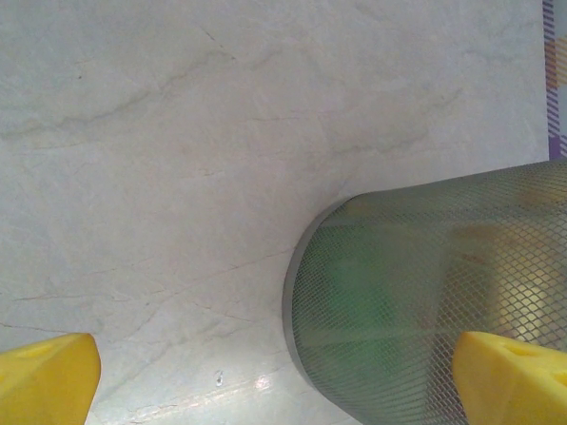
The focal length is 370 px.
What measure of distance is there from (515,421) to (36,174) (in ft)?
0.891

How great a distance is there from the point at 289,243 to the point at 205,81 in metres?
0.158

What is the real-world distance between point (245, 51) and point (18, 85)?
0.575 feet

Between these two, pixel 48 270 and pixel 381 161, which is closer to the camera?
pixel 48 270

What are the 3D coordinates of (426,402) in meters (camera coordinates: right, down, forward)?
(0.079, 0.105, 0.207)

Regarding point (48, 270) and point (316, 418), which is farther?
point (316, 418)

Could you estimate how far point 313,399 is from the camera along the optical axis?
0.349 metres

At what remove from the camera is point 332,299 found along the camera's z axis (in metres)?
0.288

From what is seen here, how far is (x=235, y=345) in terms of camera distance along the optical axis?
0.309m

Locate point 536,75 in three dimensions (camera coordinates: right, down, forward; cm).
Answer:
(40.7, -22.1, 60.7)

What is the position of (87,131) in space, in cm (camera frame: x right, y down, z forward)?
(-13.6, -5.6, 25.4)

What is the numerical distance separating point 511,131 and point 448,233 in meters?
0.430

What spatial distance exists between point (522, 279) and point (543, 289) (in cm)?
1.1

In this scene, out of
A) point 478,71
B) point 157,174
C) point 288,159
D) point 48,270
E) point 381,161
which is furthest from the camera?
point 478,71

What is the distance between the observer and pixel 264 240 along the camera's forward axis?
329 mm

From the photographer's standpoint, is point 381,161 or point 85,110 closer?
point 85,110

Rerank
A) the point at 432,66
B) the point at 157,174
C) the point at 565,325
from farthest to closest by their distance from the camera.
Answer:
the point at 432,66, the point at 157,174, the point at 565,325

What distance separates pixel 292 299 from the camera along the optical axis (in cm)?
32.6

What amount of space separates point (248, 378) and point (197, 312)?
0.076 meters

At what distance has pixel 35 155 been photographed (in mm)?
237

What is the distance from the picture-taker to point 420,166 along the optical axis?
0.445 meters

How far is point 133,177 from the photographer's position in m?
0.270

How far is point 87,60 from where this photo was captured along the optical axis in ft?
0.839
